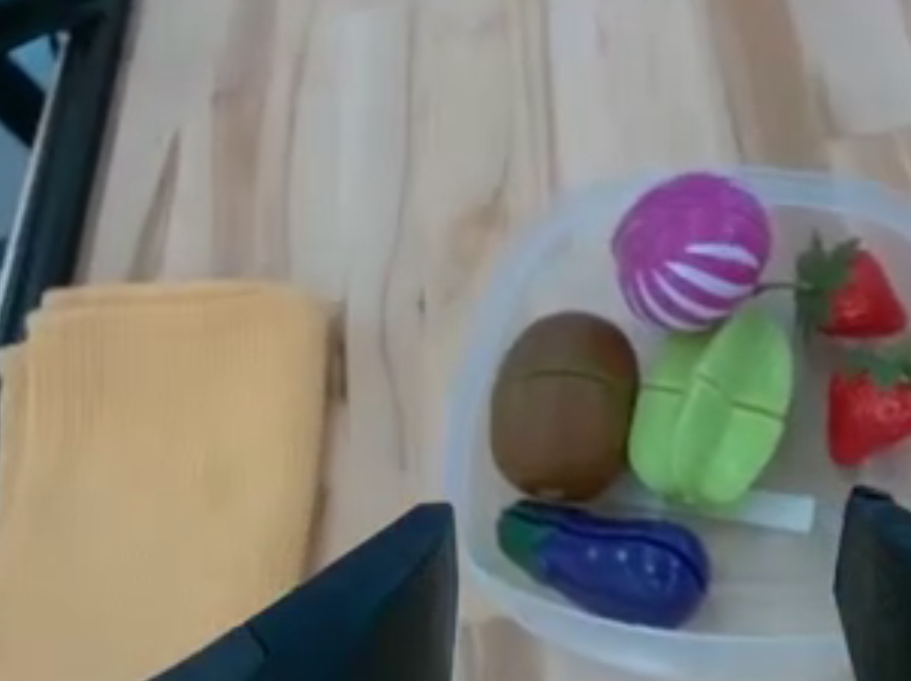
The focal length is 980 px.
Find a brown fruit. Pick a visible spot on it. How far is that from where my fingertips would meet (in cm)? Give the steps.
Where the fingertips would meet: pixel (640, 542), depth ≈ 11.0 cm
Brown fruit: pixel (571, 372), depth ≈ 32.0 cm
Forward = object depth - fingertip depth = 32.0 - 11.0 = 21.0 cm
Right of the fingertips ≈ -0.3 cm
Down from the fingertips ≈ -1.9 cm
Straight-line distance = √(forward² + right² + down²) = √(21.0² + (-0.3)² + (-1.9)²) = 21.1 cm
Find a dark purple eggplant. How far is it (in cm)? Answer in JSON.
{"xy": [622, 568], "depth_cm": 30.3}
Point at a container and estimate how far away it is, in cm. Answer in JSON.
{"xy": [725, 658], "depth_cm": 27.0}
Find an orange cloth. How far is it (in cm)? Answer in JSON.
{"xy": [161, 378], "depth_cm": 39.3}
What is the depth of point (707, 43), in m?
0.443
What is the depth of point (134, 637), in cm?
33.8
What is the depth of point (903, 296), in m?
0.335
